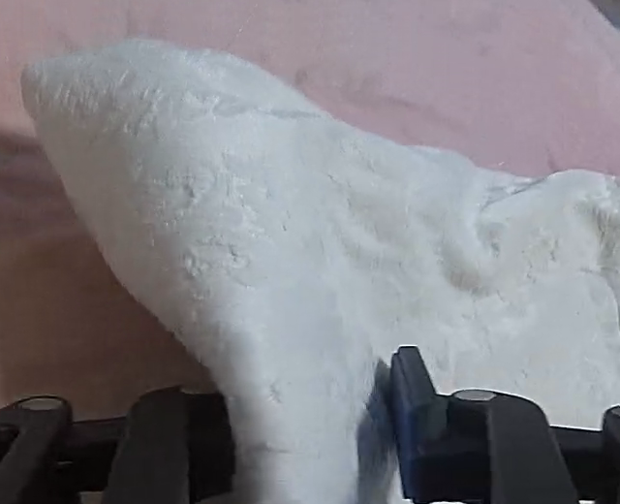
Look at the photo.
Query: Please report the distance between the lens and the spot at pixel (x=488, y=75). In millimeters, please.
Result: about 464 millimeters
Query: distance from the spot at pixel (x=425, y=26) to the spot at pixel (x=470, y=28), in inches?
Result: about 2.7 inches
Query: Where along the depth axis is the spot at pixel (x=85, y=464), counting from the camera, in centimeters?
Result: about 9.1 centimeters
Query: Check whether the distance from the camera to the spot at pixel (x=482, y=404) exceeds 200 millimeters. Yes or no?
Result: no
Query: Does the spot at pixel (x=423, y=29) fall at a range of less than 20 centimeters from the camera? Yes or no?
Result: no
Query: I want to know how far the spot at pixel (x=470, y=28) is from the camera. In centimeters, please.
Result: about 51.1 centimeters
